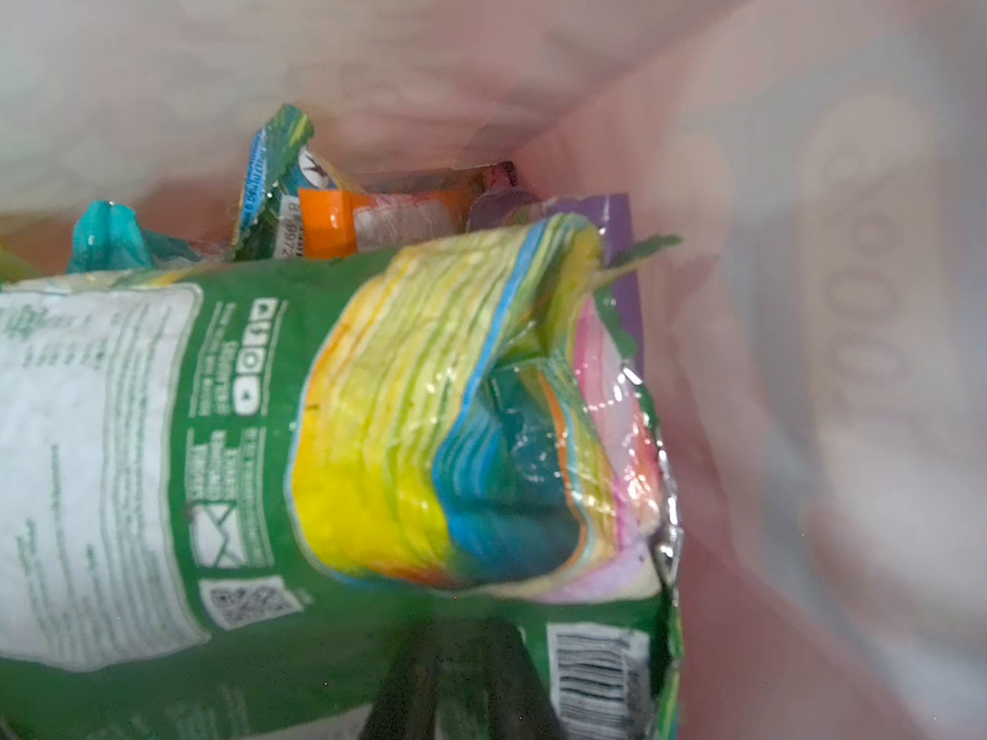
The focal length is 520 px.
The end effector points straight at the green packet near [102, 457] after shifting 5.4 cm to the left and 3.8 cm up.
